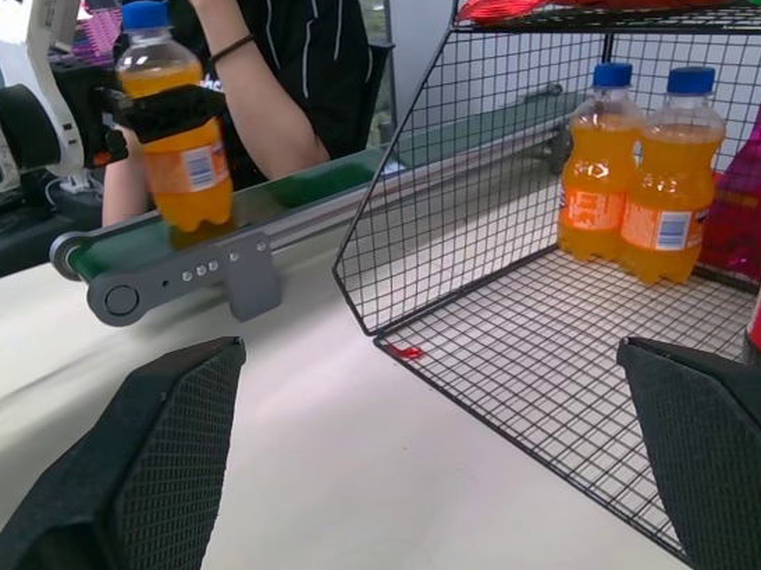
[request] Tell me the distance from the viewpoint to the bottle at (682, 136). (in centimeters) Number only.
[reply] 38.5
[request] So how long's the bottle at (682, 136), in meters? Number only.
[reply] 0.158
